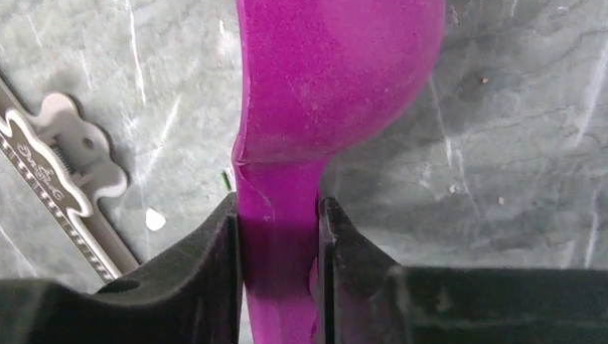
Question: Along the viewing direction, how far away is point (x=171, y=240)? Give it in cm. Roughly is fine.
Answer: 18 centimetres

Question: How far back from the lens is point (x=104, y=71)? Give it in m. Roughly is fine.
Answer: 0.15 metres

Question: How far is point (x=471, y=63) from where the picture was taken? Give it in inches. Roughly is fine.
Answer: 5 inches

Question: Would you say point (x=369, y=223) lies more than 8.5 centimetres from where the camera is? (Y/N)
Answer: Y

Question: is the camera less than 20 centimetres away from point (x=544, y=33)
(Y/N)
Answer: Y

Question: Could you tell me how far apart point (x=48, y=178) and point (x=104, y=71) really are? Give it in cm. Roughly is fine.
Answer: 5 centimetres

